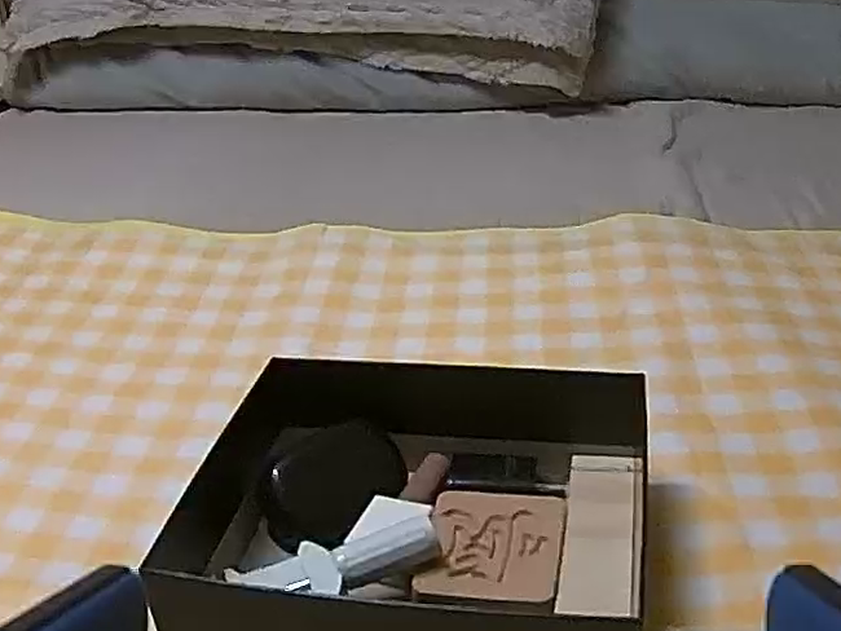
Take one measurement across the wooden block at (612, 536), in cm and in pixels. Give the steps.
Actual size ≈ 3.7 cm
Endpoints: (564, 534), (642, 538)
Size in the image = √((642 − 564)² + (538 − 534)²) = 78 px
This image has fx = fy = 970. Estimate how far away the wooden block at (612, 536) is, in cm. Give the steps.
Depth = focal length × actual size ÷ size in the image = 970 × 3.7 ÷ 78 = 46.0 cm
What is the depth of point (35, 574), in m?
0.448
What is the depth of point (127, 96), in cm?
110.9
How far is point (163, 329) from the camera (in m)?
0.680
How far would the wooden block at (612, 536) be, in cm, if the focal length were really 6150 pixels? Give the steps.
Depth = focal length × actual size ÷ size in the image = 6150 × 3.7 ÷ 78 = 291.7 cm
